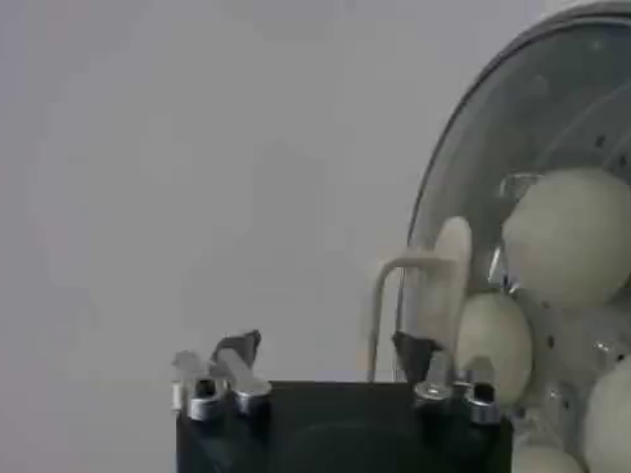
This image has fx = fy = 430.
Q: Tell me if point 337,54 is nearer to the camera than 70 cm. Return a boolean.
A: true
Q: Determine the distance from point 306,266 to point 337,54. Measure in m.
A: 0.265 m
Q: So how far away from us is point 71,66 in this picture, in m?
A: 0.493 m
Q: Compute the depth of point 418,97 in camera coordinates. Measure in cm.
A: 53.2 cm
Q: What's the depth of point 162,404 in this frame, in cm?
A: 55.5 cm
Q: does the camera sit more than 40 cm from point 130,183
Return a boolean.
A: true
